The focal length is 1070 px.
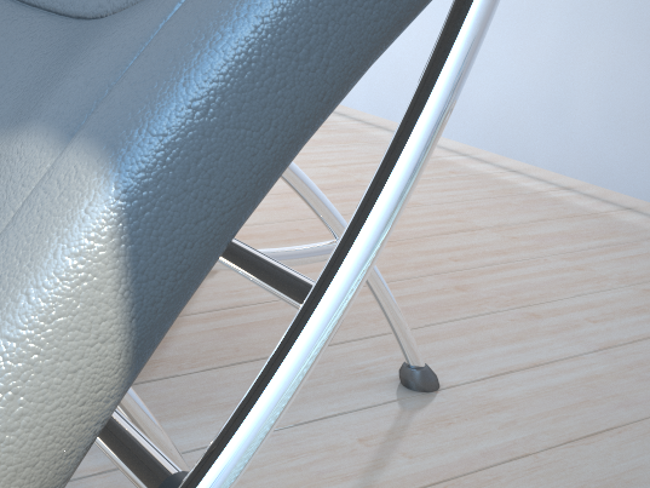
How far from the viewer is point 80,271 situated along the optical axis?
471 mm

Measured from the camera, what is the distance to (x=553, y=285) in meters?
2.68

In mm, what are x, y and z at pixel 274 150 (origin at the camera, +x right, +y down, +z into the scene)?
(-24, -44, 506)

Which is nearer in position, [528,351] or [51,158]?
[51,158]

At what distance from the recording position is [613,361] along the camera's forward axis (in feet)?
7.38

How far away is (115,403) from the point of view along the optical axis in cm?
51

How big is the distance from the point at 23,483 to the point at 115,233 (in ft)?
0.39

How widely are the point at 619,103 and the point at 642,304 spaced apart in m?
1.06

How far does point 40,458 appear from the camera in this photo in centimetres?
48

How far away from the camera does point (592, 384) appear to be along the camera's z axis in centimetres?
213

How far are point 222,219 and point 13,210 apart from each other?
11 centimetres

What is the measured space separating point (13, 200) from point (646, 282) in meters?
2.44

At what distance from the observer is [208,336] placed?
2158 mm

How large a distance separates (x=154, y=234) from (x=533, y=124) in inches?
134

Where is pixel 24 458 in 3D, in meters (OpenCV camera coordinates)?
(-0.13, 0.09, 0.47)

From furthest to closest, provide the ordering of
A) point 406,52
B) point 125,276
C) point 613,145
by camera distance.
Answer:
point 406,52 → point 613,145 → point 125,276

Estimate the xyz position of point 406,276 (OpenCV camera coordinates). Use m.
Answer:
(0.20, 0.08, 2.63)

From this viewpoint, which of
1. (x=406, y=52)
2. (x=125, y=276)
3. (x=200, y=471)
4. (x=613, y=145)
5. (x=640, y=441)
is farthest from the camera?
(x=406, y=52)

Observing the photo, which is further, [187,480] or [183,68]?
[187,480]

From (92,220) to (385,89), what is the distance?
3.96 m

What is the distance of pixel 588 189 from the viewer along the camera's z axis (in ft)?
11.8

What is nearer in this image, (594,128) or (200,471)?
(200,471)

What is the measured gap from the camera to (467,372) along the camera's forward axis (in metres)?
2.12
